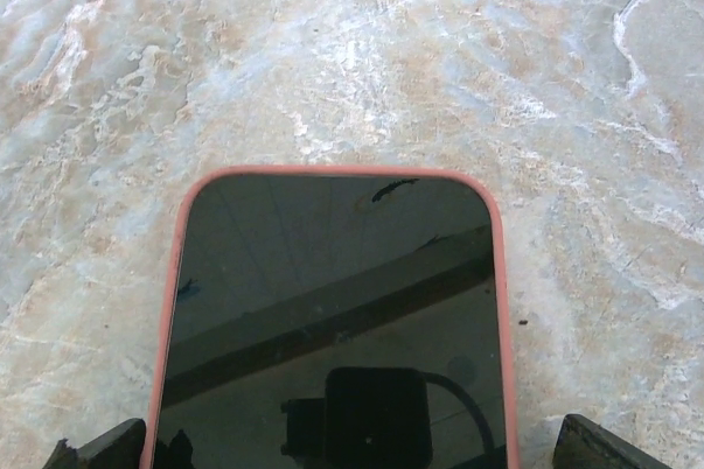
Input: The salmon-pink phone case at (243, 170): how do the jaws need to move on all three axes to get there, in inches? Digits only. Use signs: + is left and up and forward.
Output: [+1.1, +1.9, +1.5]
